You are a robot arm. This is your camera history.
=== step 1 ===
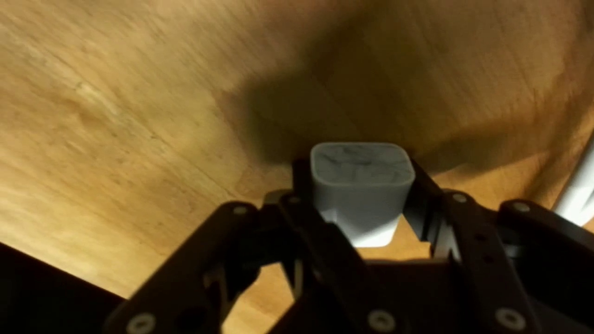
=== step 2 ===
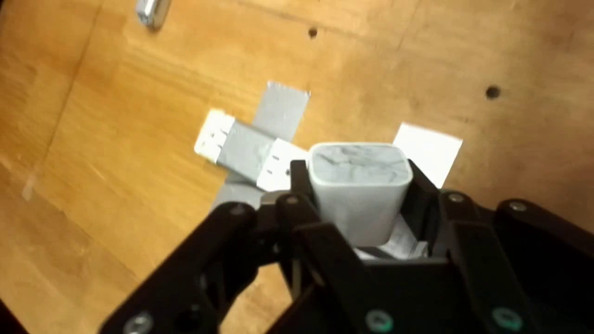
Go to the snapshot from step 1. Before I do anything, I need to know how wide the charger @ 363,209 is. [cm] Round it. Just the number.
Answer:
4
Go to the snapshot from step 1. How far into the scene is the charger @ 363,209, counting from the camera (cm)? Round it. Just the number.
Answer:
14
